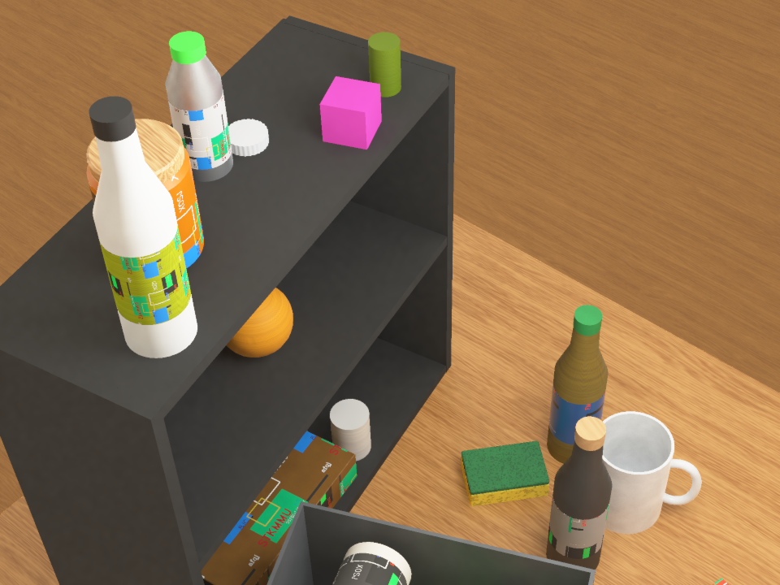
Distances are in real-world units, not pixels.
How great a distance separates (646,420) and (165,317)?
640 mm

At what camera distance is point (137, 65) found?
3375mm

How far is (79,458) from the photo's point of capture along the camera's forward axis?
3.678ft

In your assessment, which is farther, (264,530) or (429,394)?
(429,394)

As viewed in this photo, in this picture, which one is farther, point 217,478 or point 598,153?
point 598,153

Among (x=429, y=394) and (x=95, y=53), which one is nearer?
(x=429, y=394)

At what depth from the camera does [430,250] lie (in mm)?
1448

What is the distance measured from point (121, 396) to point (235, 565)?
42.1 cm

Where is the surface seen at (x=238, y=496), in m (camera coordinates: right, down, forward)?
(-0.144, 0.194, 1.223)

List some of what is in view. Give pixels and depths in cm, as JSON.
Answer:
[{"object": "sponge", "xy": [504, 473], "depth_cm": 148.9}]

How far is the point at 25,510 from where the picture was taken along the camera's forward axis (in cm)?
150.6

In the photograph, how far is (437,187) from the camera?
1.417 metres

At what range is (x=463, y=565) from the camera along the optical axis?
4.240 feet

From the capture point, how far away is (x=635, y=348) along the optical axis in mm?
1656

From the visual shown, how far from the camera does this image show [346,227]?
58.18 inches

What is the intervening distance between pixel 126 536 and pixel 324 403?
24.3 centimetres

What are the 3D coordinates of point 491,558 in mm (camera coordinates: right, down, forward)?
(100, 262, 1268)

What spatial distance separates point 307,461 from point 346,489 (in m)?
0.061
